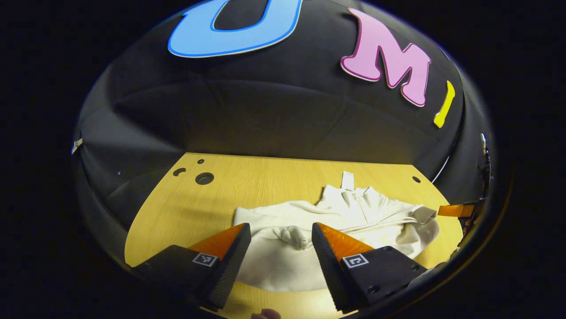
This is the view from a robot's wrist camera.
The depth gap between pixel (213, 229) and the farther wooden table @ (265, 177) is 0.159 meters.
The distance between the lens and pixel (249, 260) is 0.167 meters.
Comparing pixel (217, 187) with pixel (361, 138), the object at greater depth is pixel (361, 138).
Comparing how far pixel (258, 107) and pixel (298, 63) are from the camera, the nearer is pixel (298, 63).
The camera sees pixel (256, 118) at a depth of 0.334 meters.
